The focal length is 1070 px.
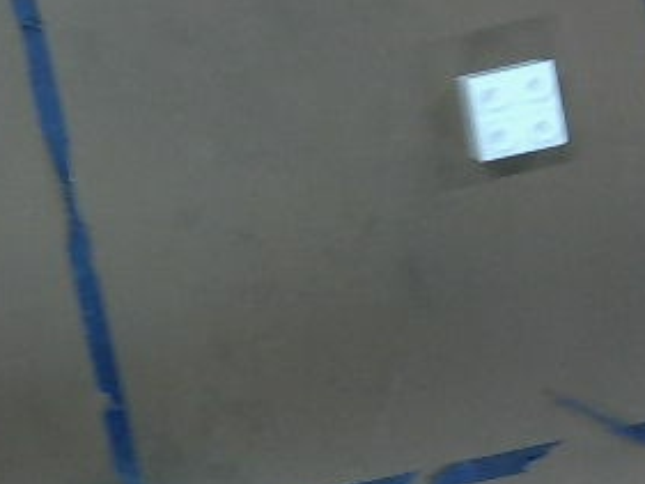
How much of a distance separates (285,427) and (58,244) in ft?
0.384

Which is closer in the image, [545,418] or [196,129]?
[196,129]

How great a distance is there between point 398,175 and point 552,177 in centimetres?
6.0

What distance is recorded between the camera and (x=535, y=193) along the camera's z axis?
0.429 metres

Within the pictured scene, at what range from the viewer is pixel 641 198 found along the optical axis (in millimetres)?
433

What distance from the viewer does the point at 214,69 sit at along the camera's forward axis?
40.8cm

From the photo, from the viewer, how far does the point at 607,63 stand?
1.381 feet

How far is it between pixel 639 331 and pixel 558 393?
4.0 cm

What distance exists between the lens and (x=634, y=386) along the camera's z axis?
0.447 metres

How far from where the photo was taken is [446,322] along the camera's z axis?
436 mm

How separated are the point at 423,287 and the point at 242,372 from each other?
80mm

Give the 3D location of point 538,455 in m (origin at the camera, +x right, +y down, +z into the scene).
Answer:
(0.086, 0.085, 0.450)

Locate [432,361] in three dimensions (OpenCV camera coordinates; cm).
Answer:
(4.3, 4.7, 43.8)

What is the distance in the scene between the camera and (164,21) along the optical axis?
40.3 centimetres

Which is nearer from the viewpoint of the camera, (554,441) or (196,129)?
(196,129)

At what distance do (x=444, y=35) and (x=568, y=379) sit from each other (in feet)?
0.482

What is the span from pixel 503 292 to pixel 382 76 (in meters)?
0.099

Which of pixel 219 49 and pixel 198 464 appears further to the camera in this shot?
pixel 198 464

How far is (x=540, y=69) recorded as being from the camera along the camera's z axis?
0.398 m

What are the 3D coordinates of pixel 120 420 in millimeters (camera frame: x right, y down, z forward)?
(-81, 72, 432)

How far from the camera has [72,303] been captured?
0.421 metres
